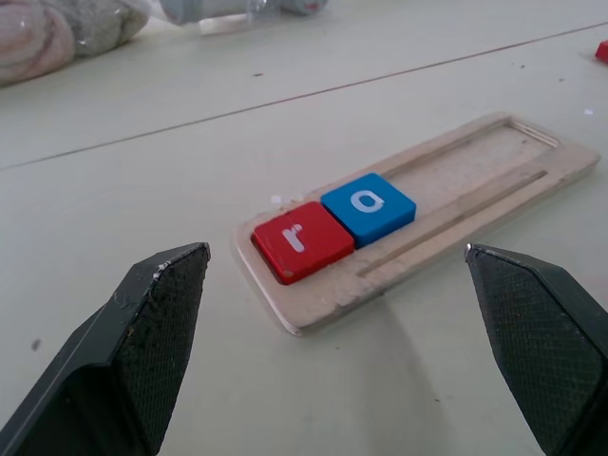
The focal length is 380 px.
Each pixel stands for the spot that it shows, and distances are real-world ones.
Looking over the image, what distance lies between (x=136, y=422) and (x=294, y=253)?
0.276 feet

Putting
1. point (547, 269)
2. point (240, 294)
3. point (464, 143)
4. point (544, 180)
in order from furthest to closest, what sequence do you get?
point (464, 143)
point (544, 180)
point (240, 294)
point (547, 269)

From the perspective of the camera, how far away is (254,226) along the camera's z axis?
15.3 cm

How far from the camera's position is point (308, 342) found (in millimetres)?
123

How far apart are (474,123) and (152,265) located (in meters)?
0.182

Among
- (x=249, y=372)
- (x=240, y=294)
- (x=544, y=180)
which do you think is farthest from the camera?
(x=544, y=180)

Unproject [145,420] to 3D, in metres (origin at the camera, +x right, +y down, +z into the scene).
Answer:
(-0.028, 0.033, 0.065)

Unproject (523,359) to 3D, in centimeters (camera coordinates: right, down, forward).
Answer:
(4.5, 2.7, 7.6)

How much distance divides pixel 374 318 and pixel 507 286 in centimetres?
5.2

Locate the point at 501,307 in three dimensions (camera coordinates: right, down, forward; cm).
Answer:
(4.6, 1.8, 8.6)

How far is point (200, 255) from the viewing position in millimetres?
97

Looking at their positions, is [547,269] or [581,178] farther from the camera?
[581,178]

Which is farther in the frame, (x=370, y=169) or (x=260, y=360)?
(x=370, y=169)

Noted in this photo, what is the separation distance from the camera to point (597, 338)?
0.060 metres

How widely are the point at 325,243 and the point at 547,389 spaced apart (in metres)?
0.086

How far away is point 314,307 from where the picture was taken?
12.8 centimetres

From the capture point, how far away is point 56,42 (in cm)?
29.9

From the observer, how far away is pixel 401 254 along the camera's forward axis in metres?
0.142

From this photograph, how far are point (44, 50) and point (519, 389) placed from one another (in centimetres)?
37.7

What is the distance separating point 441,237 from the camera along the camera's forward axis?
147 millimetres

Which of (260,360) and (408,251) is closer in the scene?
(260,360)

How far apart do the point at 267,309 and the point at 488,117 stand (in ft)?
0.517

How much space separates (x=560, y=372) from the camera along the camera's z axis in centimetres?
6.5
